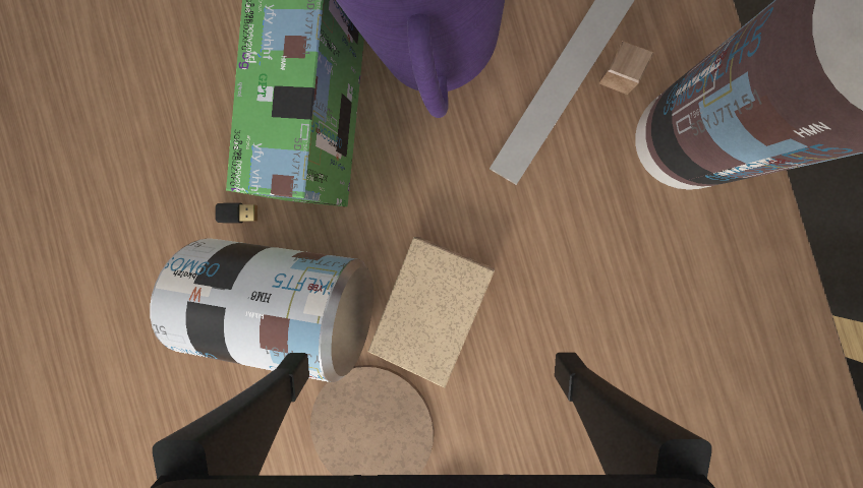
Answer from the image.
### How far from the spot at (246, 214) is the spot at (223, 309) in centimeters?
9.4

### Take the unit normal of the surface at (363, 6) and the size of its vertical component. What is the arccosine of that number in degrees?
89

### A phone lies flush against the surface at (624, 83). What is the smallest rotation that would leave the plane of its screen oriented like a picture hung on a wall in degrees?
1

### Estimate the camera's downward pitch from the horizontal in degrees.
81

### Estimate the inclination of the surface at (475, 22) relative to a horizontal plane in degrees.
87

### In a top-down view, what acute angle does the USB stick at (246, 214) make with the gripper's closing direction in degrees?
1

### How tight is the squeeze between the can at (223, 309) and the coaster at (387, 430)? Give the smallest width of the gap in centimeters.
1.7

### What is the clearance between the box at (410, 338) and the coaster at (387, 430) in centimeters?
1.3

